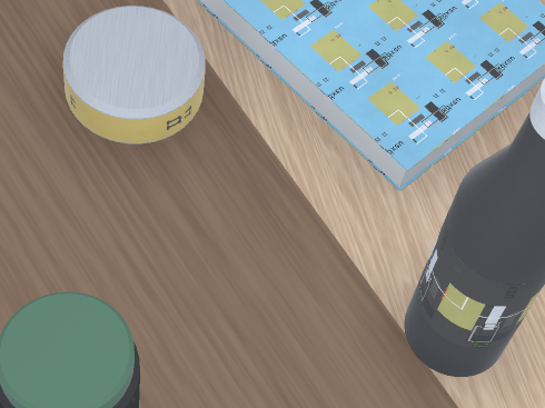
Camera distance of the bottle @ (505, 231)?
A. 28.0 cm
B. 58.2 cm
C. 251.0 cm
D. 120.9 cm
B
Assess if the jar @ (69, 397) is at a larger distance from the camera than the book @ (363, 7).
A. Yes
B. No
B
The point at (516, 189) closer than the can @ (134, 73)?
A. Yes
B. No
A
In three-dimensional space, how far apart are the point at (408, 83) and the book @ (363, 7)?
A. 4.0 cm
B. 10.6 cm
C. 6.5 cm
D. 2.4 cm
C
